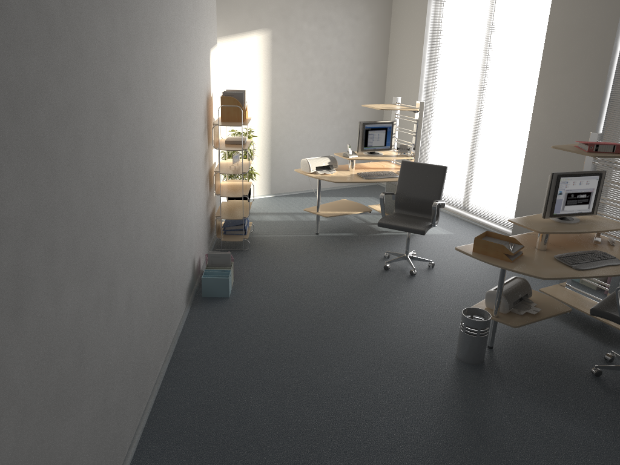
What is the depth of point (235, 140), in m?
5.90
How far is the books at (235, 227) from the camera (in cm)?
615.3
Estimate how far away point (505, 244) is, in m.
4.10
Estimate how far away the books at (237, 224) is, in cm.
613.4
